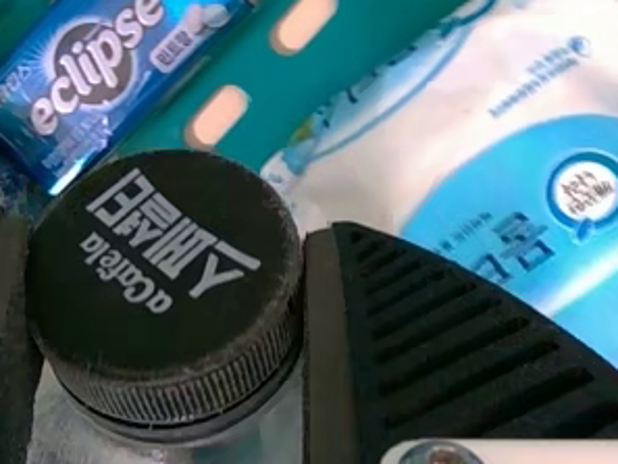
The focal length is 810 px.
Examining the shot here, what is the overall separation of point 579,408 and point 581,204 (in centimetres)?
11.9

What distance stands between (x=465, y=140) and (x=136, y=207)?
102 millimetres

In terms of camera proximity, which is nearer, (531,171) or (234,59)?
(531,171)

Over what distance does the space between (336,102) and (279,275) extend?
0.108 metres

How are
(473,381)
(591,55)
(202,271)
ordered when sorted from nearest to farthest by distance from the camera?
(473,381) → (202,271) → (591,55)

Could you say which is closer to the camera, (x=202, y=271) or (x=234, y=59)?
(x=202, y=271)

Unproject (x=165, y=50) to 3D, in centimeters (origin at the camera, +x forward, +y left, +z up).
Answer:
(20.3, 3.7, 4.6)

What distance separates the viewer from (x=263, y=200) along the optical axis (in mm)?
118

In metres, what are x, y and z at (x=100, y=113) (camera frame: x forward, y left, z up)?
(0.208, 0.055, 0.031)

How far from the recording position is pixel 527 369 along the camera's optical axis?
0.305 feet

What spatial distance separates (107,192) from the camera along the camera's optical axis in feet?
0.396

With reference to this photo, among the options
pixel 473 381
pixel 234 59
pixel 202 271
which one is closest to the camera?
pixel 473 381

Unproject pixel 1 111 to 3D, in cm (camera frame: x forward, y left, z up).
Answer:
(20.8, 8.2, 3.2)

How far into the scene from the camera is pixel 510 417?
88mm

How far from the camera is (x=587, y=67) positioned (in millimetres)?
188

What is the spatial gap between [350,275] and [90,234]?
0.125 feet

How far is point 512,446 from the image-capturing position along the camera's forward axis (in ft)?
0.241

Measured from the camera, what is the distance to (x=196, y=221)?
4.59 inches

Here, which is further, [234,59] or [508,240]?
[234,59]

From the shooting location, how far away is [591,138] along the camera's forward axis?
7.60 inches

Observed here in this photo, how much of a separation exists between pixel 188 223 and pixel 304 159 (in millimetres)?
95

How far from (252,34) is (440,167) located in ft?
0.219

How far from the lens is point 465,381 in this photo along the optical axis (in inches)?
3.60
